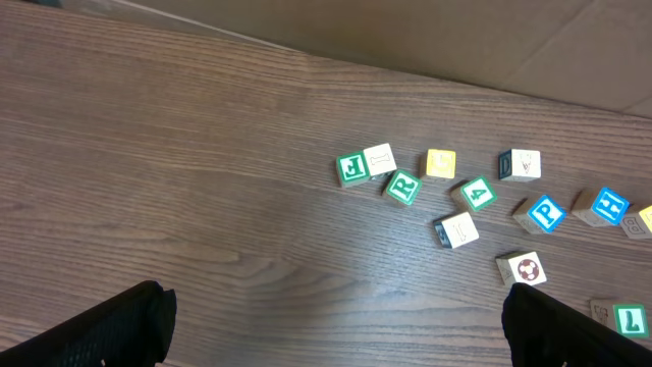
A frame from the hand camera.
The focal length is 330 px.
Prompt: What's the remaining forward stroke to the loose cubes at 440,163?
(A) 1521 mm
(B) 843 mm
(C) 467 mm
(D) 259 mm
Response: D

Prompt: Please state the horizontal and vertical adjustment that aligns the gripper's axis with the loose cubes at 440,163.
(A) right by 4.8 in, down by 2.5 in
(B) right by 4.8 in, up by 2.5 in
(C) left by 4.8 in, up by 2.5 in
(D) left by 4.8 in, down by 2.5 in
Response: A

